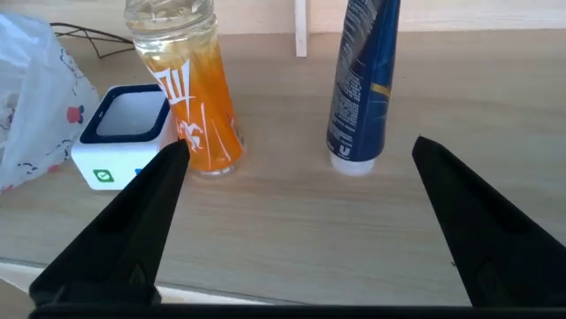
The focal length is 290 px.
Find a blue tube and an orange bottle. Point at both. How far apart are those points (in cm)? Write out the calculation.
Blue tube: at (359, 89), depth ≈ 22.0 cm
Orange bottle: at (191, 112), depth ≈ 24.8 cm
Offset across the image ≈ 13.7 cm
Depth offset = 24.8 - 22.0 = 2.8 cm
Straight-line distance = √(offset across the image² + depth offset²) = √(13.7² + 2.8²) = 14.0 cm
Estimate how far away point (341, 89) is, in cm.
23.3
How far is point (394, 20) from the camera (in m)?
0.189
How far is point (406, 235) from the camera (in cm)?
24.8
